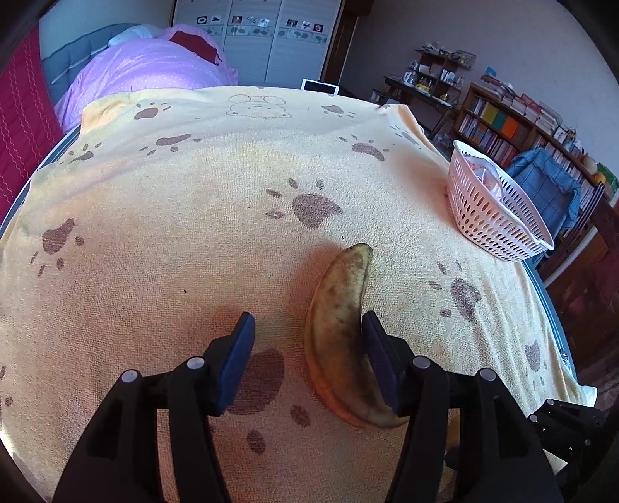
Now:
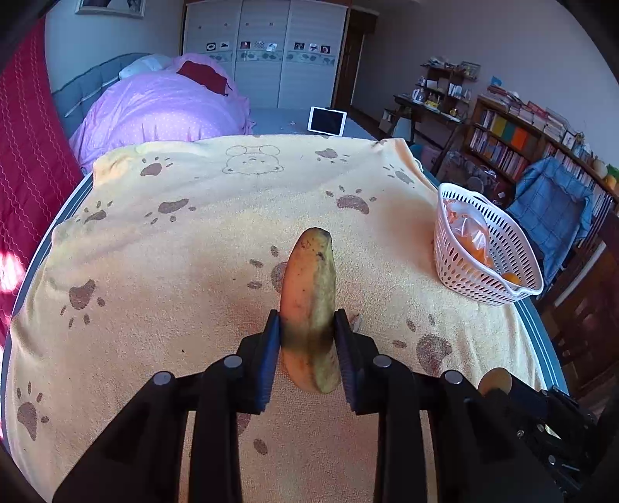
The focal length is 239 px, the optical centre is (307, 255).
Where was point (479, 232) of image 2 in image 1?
[495, 185]
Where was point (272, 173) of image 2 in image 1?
[279, 118]
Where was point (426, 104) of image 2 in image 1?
[417, 87]
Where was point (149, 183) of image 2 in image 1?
[144, 124]
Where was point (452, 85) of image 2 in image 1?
[445, 71]
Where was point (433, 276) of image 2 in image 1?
[452, 225]
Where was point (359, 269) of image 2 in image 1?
[384, 208]
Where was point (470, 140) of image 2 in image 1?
[460, 125]
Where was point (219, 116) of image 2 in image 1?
[210, 82]
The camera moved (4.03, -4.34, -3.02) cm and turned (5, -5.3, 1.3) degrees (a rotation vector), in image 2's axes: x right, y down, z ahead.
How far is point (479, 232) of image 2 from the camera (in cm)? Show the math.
Same point in image 1: (495, 185)
Lens distortion: too large to triangulate
Depth by eye: about 21.7 cm
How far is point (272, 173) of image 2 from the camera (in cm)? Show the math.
Same point in image 1: (279, 118)
Lens distortion: too large to triangulate
Depth by eye: about 35.5 cm
